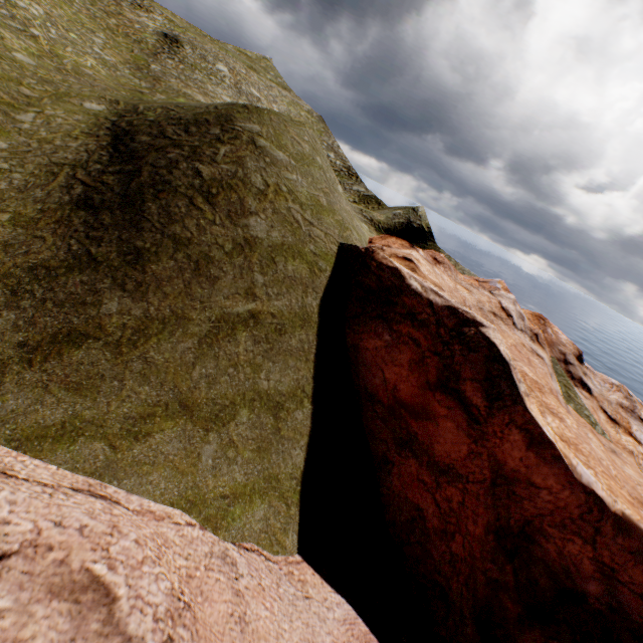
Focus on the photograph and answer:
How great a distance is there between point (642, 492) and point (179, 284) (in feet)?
95.2

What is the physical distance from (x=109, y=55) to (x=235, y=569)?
1645 inches

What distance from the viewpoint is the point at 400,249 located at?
2188cm

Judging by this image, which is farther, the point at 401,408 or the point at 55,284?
the point at 401,408

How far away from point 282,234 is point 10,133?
46.5 feet

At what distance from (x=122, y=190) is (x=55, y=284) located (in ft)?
18.0

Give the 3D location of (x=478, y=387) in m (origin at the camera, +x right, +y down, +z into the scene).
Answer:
(7.24, 3.03, 14.80)

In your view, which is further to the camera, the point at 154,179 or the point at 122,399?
the point at 154,179

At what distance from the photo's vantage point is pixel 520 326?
2538cm

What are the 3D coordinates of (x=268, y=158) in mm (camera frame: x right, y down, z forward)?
(-2976, -9212, 18141)

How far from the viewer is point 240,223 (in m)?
16.1

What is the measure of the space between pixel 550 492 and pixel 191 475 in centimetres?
1421

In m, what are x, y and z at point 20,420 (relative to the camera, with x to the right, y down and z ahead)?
(-9.34, 3.07, 9.98)

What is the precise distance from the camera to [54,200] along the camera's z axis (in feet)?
46.4

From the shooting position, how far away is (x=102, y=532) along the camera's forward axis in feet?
28.3

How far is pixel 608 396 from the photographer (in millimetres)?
28344

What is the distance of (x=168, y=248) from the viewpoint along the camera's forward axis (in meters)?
14.1

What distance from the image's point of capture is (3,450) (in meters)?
9.38

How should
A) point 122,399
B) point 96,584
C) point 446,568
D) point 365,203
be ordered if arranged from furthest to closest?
point 365,203
point 446,568
point 122,399
point 96,584

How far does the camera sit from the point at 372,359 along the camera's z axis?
17.0 metres

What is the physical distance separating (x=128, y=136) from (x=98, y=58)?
61.9 feet

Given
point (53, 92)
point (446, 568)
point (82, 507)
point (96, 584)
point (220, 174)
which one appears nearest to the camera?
point (96, 584)

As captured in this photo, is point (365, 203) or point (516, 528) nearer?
point (516, 528)
